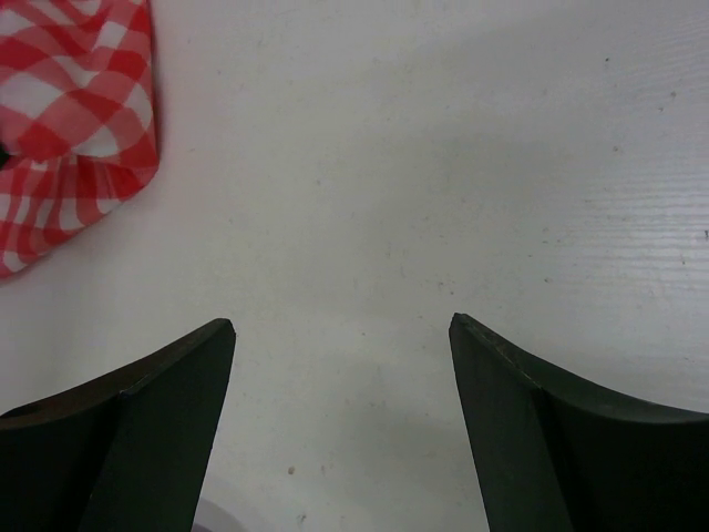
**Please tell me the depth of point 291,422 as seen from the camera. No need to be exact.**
26 centimeters

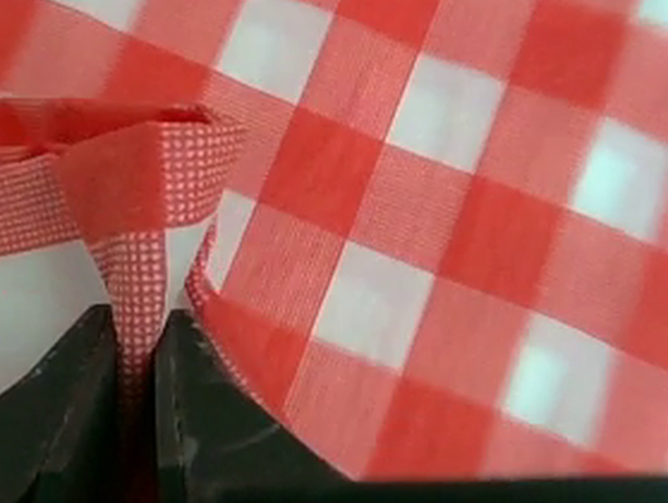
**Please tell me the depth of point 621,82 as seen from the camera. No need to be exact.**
33 centimeters

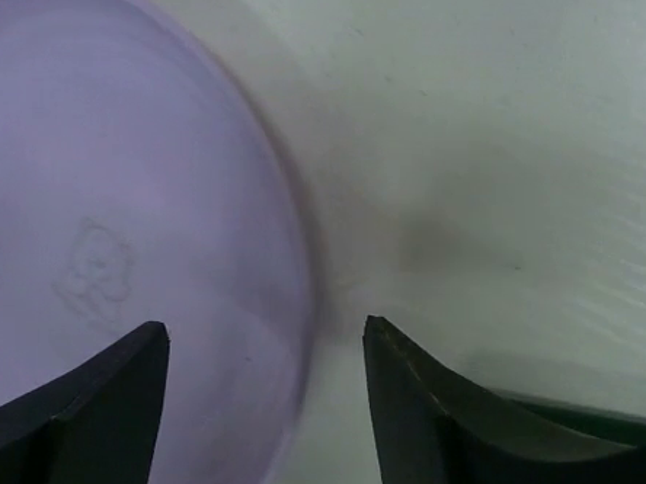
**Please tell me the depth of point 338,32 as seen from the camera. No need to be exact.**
15 centimeters

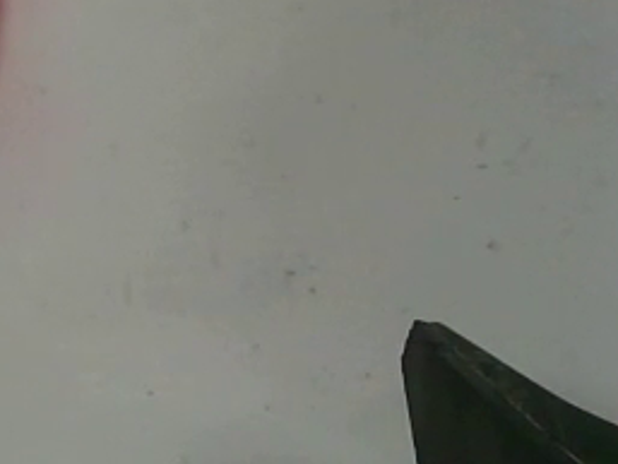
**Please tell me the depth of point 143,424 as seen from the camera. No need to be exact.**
25 centimeters

